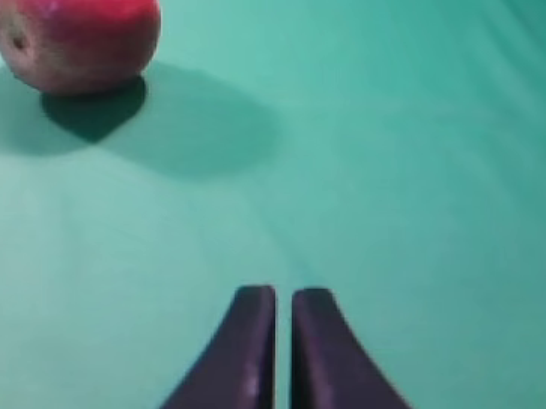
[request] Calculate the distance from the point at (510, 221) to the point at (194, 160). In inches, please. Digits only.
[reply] 5.8
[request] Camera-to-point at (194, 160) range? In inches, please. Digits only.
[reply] 13.8
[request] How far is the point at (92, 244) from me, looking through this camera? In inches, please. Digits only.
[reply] 12.2
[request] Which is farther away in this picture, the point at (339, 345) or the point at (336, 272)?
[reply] point at (336, 272)
